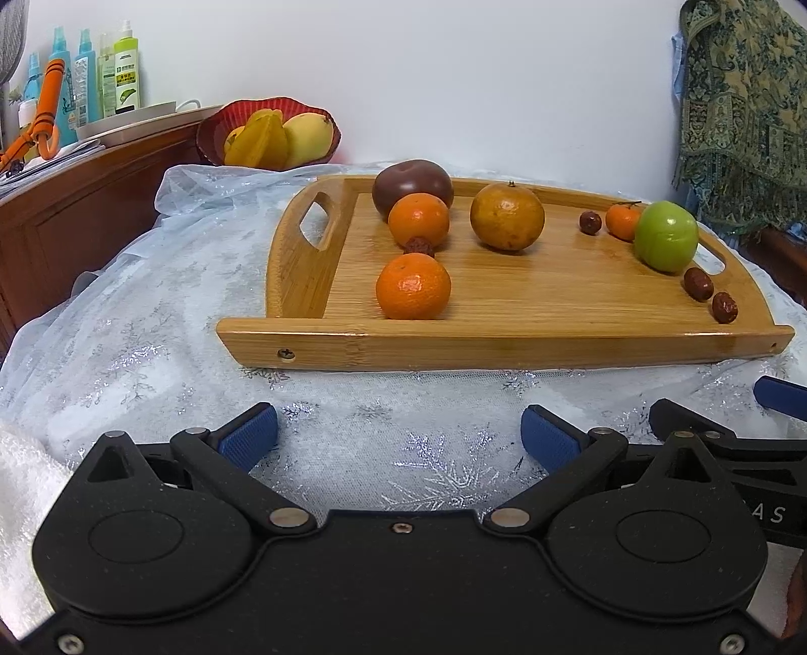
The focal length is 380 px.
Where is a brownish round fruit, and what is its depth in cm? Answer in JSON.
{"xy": [418, 176], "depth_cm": 27.9}
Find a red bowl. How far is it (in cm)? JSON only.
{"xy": [211, 133], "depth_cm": 47.2}
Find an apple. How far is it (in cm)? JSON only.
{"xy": [665, 242], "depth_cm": 24.0}
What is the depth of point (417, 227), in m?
0.243
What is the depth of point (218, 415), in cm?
15.1
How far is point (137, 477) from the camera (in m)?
0.062
